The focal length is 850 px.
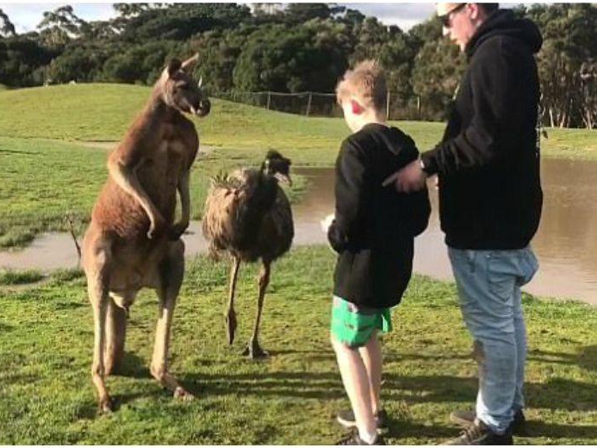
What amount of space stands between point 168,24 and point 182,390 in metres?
35.0

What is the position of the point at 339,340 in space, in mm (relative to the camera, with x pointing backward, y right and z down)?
(-3695, 179, 506)

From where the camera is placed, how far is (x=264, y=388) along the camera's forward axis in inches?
185

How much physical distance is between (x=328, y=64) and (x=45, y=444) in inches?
1306

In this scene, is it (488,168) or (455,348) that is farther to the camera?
(455,348)

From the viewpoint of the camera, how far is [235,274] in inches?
217

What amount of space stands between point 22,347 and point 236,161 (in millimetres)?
15300

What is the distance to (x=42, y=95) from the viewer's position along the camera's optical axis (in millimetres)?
35705

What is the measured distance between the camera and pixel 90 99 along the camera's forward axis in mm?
34101

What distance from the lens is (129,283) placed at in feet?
14.7

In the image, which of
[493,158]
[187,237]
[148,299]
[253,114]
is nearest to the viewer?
[493,158]

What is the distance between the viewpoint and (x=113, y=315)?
4.69 meters

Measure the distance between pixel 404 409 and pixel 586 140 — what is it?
1116 inches

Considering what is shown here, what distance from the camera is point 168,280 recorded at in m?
4.50

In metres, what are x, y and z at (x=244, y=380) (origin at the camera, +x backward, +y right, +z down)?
(-4.82, -0.31, 0.88)

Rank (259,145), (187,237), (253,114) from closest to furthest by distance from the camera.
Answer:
(187,237) < (259,145) < (253,114)

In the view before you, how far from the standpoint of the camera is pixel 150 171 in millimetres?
4234

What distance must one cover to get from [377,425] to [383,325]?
559 millimetres

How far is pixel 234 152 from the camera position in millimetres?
23289

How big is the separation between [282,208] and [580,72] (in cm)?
4148

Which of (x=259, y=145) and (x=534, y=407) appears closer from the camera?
(x=534, y=407)

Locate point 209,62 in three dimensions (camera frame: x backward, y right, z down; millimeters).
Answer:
(-36455, -3793, -6905)
